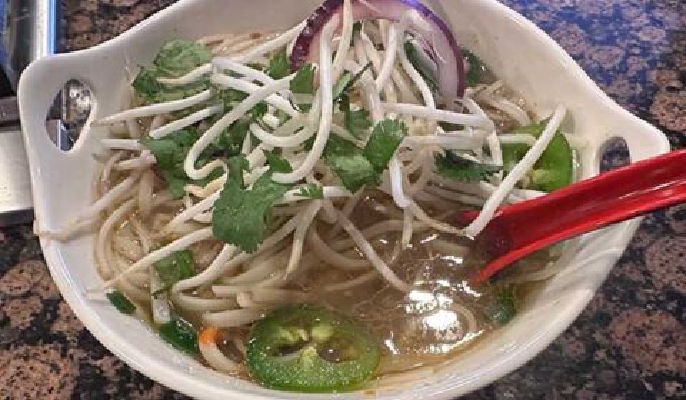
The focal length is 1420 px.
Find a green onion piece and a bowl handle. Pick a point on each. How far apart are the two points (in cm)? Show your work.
Green onion piece: pixel (175, 269), depth ~ 43.1 cm
Bowl handle: pixel (39, 107), depth ~ 44.1 cm
Difference across the image ~ 6.6 cm
Depth difference = 44.1 - 43.1 = 1.0 cm
Distance = sqrt(difference across the image**2 + depth difference**2) = sqrt(6.6**2 + 1.0**2) = 6.7 cm
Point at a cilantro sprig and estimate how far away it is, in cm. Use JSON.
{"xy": [247, 207], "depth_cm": 41.0}
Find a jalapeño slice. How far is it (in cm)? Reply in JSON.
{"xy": [312, 350], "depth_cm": 41.0}
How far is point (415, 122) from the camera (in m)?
0.44
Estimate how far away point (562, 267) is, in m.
0.42
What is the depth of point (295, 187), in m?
0.42
